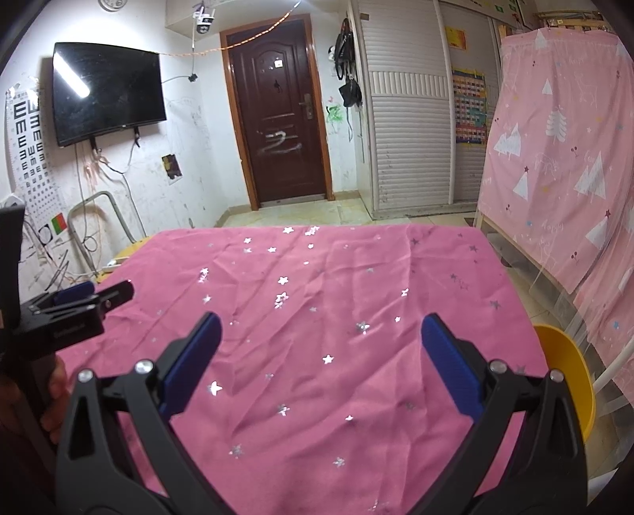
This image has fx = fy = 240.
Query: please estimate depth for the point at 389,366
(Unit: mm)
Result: I'd estimate 155 millimeters.
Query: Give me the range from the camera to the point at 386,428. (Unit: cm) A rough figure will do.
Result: Around 11 centimeters.
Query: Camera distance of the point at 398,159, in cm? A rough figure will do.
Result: It's 176 centimeters away.
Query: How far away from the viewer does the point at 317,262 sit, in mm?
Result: 279 millimeters from the camera.
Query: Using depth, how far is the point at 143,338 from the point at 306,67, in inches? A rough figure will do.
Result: That's roughly 99 inches.
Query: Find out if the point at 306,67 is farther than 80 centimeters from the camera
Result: Yes
